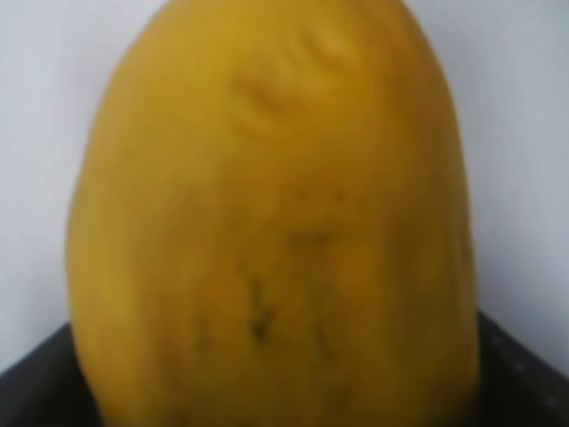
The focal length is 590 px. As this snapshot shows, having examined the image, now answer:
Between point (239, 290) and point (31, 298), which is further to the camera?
point (31, 298)

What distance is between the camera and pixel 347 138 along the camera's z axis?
0.235ft

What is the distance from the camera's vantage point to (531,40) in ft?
0.39

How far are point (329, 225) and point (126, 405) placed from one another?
3.5cm

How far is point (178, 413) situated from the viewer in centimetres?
7.3

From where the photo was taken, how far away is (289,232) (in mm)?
70

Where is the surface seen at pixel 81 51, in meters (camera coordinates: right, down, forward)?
(-0.039, -0.032, 0.113)

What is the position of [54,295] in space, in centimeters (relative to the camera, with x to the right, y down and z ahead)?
(-4.7, 1.7, 12.1)

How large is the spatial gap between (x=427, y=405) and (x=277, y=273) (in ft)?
0.09

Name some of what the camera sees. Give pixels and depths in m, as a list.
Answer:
- mango (273, 238): 0.070 m

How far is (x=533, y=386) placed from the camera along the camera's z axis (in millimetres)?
86

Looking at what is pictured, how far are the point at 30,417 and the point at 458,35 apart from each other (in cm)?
10.0

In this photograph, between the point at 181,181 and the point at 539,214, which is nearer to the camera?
the point at 181,181

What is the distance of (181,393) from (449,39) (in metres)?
0.09

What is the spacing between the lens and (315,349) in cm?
7.1

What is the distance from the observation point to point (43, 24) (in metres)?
0.11

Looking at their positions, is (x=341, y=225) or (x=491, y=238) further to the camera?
(x=491, y=238)

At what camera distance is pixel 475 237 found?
0.12 meters
